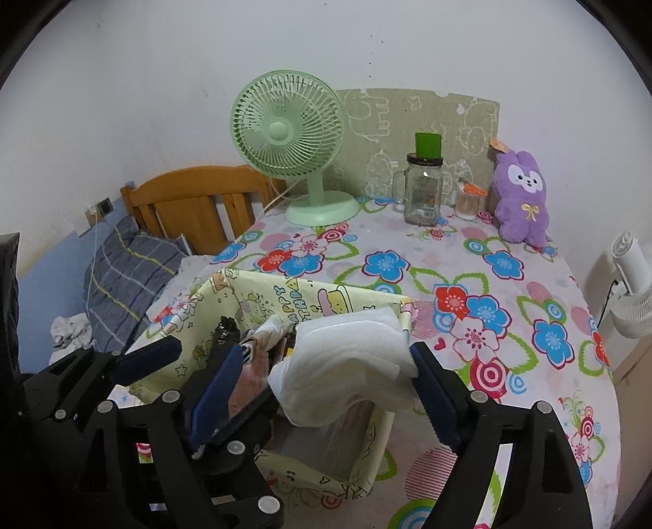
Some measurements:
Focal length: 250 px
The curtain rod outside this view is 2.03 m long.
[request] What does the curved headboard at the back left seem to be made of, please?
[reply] Wood
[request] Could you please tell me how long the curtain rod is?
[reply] 2.03 m
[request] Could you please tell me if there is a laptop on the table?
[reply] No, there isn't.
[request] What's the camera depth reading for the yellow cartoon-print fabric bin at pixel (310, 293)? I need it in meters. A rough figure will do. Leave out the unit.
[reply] 0.22
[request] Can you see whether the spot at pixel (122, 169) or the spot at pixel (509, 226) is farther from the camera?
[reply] spot at pixel (122, 169)
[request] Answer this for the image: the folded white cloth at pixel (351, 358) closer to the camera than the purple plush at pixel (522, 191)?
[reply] yes
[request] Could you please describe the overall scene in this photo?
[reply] A table with a colourful floral covering stands in a room with pale walls, holding a fan, a jar, a plush toy and a patterned bin with a white cloth in it. Black gripper parts reach in from the bottom of the view. Behind the table on the left are a wooden headboard and a dark patterned pillow.
